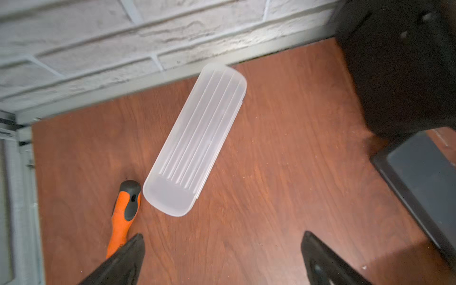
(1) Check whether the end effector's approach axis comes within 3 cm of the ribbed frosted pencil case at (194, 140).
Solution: No
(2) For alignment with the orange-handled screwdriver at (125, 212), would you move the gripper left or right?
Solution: Left
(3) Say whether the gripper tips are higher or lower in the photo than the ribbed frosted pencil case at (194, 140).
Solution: Lower
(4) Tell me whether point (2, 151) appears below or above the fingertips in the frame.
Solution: Above
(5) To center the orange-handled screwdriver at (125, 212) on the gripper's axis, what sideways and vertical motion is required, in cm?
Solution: 13.6 cm to the left, then 8.5 cm down
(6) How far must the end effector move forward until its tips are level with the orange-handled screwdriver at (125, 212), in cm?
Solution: 9.6 cm
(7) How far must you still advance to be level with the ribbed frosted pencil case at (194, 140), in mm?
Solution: 169 mm
